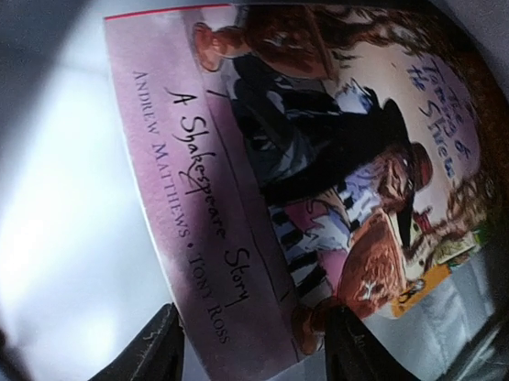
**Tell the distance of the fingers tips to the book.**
roughly 0.067 m

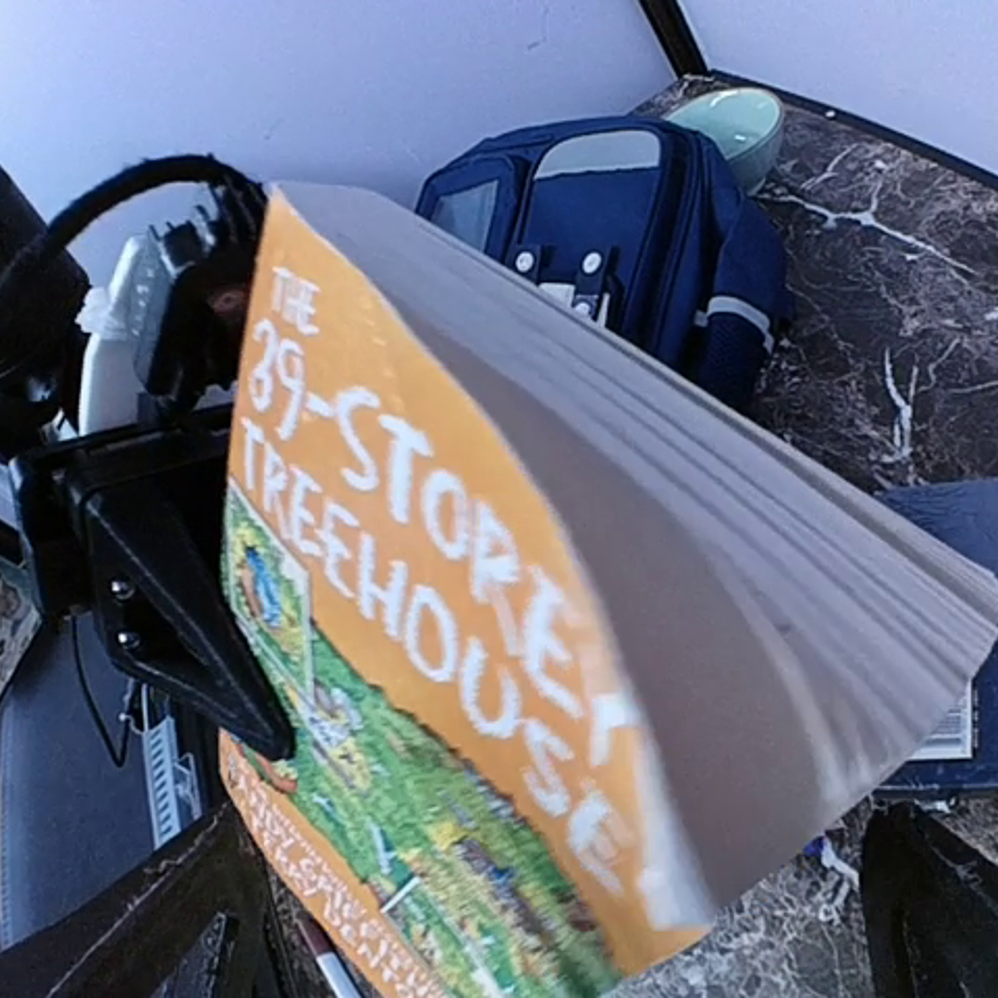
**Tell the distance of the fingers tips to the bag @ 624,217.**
roughly 0.412 m

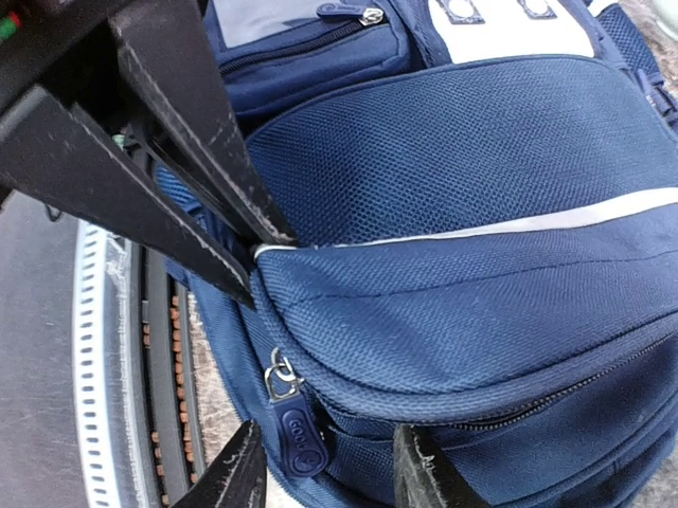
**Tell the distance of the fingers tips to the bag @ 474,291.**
roughly 0.057 m

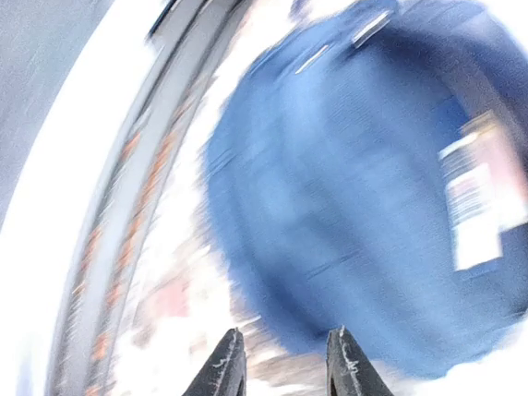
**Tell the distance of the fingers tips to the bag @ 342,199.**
roughly 0.098 m

